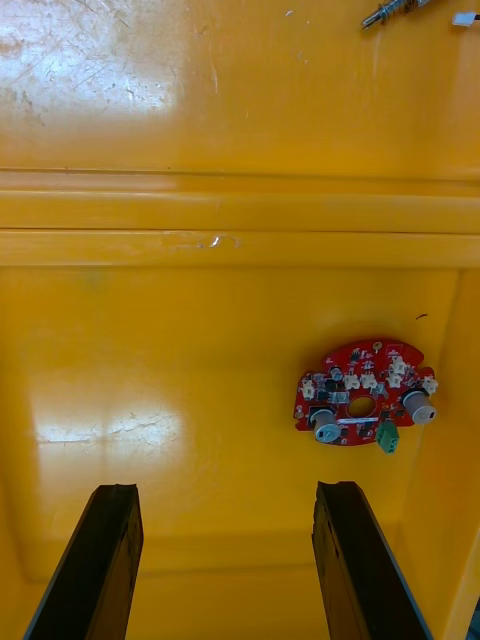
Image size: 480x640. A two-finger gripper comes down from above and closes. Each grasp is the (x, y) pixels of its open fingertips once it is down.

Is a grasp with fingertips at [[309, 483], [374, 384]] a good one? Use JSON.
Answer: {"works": false, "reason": "finger_hits_object"}

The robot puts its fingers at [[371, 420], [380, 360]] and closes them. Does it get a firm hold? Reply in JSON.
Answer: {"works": false, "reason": "too_narrow"}

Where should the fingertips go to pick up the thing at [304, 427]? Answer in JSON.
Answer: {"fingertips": [[366, 446], [386, 328]]}

